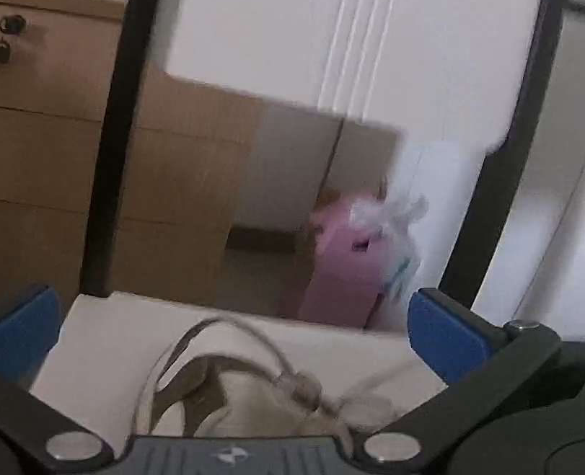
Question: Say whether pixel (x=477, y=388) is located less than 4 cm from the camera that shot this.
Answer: No

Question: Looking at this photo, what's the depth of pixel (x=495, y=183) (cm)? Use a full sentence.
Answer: In camera coordinates, pixel (x=495, y=183) has a depth of 45.1 cm.

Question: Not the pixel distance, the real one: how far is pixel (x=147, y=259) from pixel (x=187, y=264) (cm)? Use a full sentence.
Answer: Taking depth into account, pixel (x=147, y=259) and pixel (x=187, y=264) are 6.3 cm apart.

